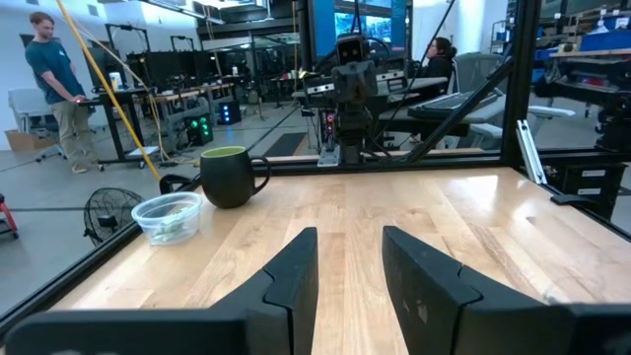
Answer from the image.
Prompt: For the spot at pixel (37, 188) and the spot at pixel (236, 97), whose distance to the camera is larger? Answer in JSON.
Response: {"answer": "spot at pixel (236, 97)"}

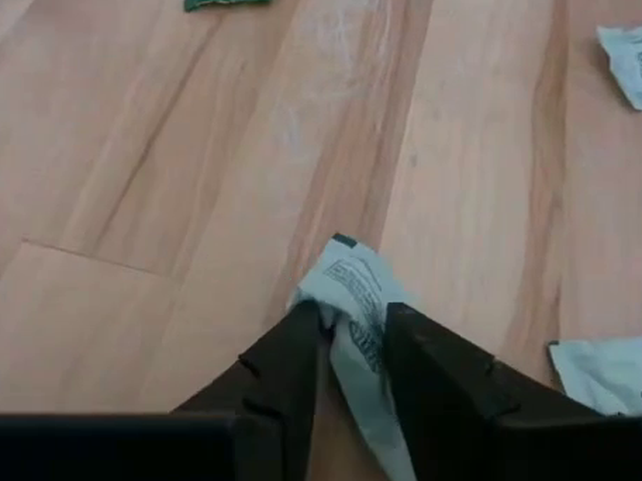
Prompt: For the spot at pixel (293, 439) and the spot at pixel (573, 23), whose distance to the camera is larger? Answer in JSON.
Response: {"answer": "spot at pixel (573, 23)"}

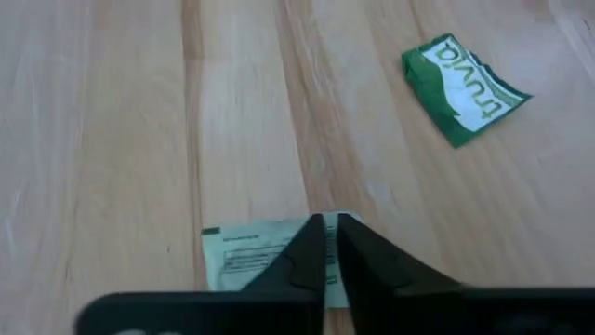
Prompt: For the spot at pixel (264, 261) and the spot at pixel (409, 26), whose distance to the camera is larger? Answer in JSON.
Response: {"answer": "spot at pixel (409, 26)"}

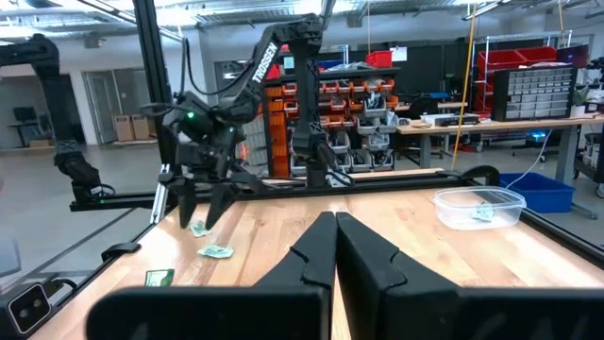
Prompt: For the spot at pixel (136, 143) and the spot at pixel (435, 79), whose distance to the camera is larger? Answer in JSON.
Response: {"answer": "spot at pixel (136, 143)"}

